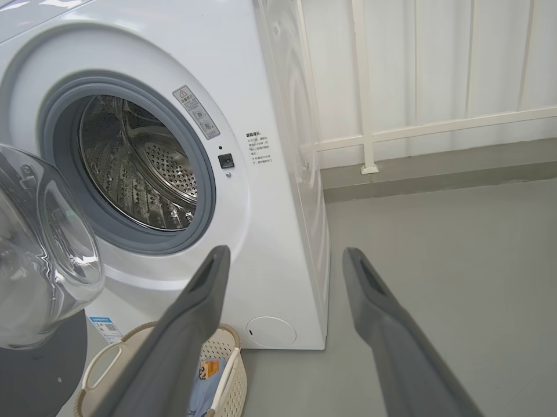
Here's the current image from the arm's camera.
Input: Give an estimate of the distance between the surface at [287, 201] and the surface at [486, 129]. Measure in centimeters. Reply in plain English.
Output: Taking depth into account, the surface at [287, 201] and the surface at [486, 129] are 116.0 cm apart.
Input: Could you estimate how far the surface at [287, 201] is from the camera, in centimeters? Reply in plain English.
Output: Relative to the camera, the surface at [287, 201] sits at a depth of 43.2 cm.
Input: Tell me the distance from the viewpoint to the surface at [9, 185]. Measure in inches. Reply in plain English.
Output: Relative to the camera, the surface at [9, 185] sits at a depth of 13.5 in.
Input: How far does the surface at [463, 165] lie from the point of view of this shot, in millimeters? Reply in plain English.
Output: Looking through the camera, the surface at [463, 165] is about 1102 mm away.
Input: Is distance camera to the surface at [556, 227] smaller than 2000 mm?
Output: yes
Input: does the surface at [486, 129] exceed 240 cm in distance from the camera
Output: no
